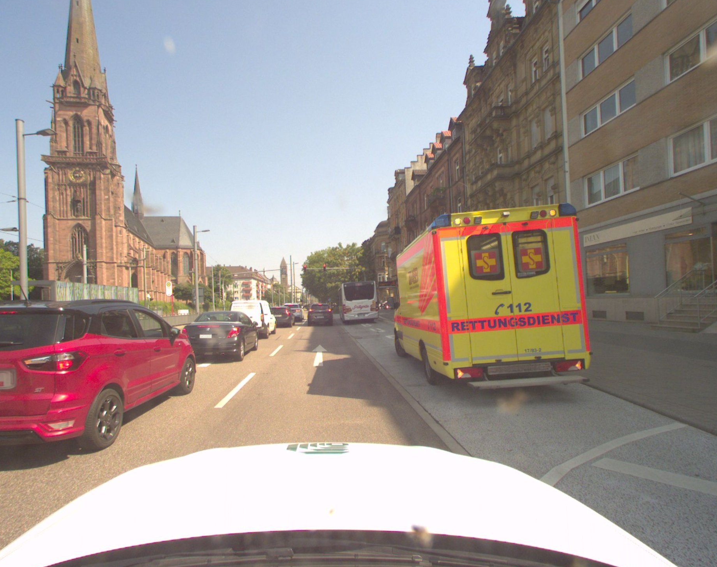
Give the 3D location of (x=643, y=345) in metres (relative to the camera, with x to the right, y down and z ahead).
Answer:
(7.28, 1.61, 10.80)

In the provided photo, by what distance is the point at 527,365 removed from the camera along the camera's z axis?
19.1ft

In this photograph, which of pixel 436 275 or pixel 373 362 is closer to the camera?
pixel 436 275

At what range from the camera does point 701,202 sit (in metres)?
14.7

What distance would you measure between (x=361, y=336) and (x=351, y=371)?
31.4 feet

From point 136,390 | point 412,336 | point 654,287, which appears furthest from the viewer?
point 654,287

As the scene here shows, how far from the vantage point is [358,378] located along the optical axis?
25.3 feet

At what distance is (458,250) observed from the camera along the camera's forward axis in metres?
9.53

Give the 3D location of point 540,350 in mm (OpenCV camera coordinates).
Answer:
(2581, 973, 5827)

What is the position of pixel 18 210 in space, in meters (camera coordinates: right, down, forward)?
(-12.92, -2.75, 13.02)

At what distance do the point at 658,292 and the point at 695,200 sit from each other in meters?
3.53

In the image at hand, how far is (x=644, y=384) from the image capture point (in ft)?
20.3

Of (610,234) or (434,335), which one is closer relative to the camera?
(434,335)

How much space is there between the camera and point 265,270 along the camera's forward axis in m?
43.5

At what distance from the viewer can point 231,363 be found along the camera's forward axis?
31.6 ft

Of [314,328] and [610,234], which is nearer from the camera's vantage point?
[610,234]

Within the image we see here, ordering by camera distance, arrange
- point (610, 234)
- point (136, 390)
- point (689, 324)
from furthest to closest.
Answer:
point (610, 234), point (689, 324), point (136, 390)

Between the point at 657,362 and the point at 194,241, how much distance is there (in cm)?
3285

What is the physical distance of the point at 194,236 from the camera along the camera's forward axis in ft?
108

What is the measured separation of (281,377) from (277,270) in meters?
36.6

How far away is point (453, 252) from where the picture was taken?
31.3ft

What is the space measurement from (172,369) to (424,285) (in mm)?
4197

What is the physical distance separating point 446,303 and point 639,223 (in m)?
15.4
